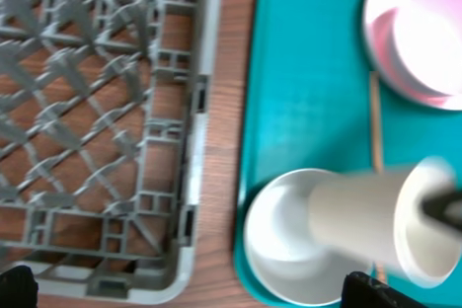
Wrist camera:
Measured left/right from the fingertips, the thin wooden stick at x=374, y=90 sits 20 cm to the right.
Measured left/right from the fingertips, the white cup at x=368, y=220 sits 12 cm to the right.
From where the picture was taken, the white cup at x=368, y=220 is about 22 cm away.
